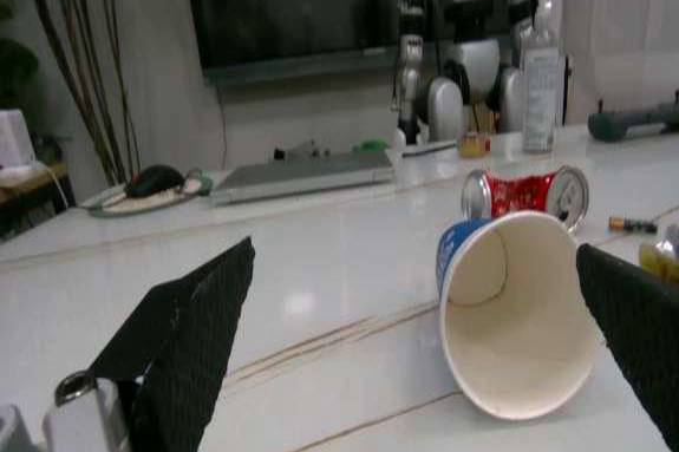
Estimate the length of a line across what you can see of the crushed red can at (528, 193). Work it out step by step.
Actual size ≈ 13.2 cm
Edges: (464, 186), (588, 200)
Size in the image = √((588 − 464)² + (200 − 186)²) = 125 px
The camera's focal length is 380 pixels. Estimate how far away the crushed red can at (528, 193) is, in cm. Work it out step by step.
Distance = focal length × actual size / size in the image = 380 × 13.2 / 125 = 40.1 cm
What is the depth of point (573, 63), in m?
2.04
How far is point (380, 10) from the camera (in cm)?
216.8
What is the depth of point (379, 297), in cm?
34.8
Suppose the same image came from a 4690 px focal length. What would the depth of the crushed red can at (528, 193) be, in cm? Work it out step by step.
Distance = focal length × actual size / size in the image = 4690 × 13.2 / 125 = 495.3 cm
